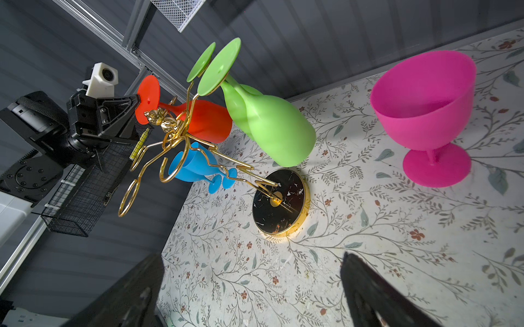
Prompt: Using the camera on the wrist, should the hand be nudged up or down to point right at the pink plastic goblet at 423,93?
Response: up

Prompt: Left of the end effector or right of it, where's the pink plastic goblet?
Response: right

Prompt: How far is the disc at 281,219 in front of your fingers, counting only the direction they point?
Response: 24.3 centimeters

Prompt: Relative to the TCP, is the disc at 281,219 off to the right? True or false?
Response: true

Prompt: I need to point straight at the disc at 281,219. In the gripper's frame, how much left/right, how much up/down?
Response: 6.7 centimeters to the right, 20.6 centimeters down

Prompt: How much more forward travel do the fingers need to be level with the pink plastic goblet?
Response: 17.7 centimeters

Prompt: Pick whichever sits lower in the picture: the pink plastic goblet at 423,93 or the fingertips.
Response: the fingertips

